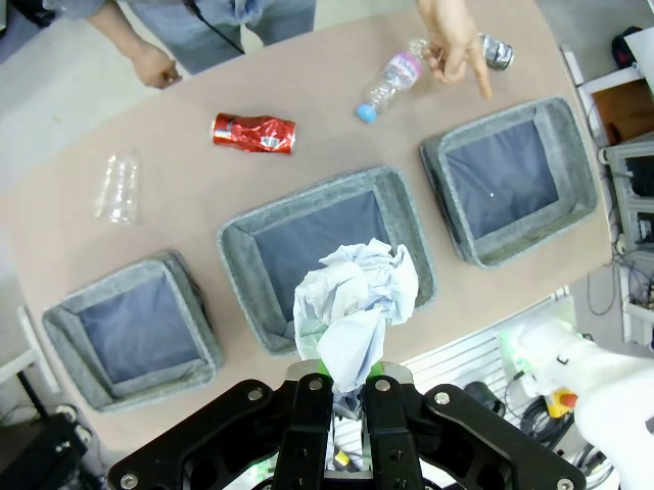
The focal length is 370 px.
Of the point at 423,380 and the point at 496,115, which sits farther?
the point at 423,380

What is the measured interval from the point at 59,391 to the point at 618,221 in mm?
3073

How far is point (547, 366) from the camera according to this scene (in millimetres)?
694

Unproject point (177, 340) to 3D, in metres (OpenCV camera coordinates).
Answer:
(-0.269, 0.160, 0.602)

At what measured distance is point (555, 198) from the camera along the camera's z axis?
2.002ft

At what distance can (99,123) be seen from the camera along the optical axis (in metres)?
1.325

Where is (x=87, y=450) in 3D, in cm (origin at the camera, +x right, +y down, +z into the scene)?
(-127.0, 105.3, 143.2)

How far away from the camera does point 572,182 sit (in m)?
0.588

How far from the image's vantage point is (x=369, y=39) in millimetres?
557

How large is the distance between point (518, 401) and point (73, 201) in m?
1.110

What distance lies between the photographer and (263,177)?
580 millimetres

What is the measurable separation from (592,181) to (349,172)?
1.426 ft

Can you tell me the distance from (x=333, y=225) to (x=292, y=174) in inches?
4.13

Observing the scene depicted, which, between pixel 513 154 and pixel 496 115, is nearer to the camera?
pixel 496 115

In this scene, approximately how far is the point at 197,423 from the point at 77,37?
1954 millimetres

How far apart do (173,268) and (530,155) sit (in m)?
0.641

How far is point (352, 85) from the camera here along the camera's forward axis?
567 millimetres

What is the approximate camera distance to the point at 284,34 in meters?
0.716

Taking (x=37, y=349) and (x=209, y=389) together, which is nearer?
(x=209, y=389)

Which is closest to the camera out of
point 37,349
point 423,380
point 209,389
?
point 209,389

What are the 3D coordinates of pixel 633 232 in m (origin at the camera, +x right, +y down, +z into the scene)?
(1.492, -0.084, 1.396)

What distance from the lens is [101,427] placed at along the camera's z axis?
626mm

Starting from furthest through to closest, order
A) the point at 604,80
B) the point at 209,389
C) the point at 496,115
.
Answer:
the point at 604,80 > the point at 209,389 > the point at 496,115
